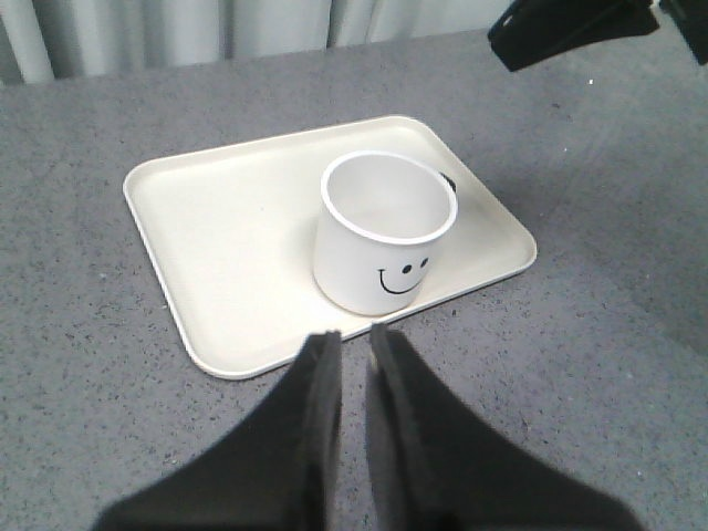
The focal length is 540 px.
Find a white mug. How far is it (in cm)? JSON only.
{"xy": [389, 205], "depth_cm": 41.9}
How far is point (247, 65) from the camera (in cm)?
61.6
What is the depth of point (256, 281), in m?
0.406
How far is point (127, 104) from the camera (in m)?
0.530
